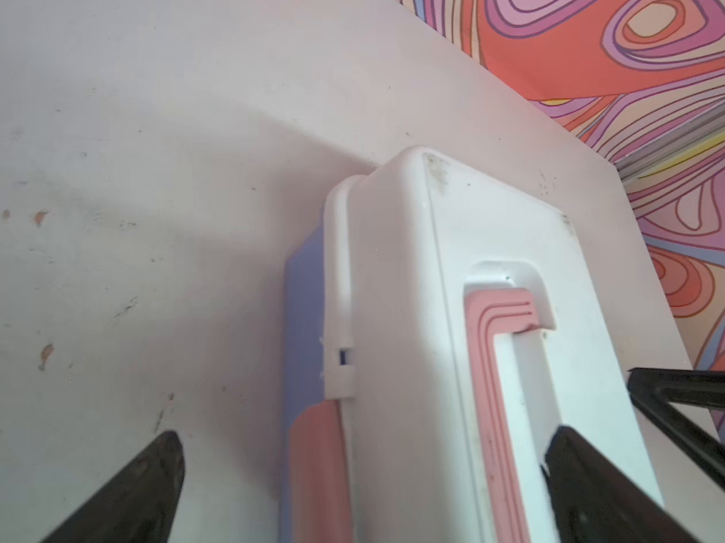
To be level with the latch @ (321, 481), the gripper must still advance twenty-eight millimetres.
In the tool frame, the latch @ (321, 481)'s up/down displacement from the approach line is fifty-two millimetres down.
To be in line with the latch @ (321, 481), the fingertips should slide fifteen millimetres left.
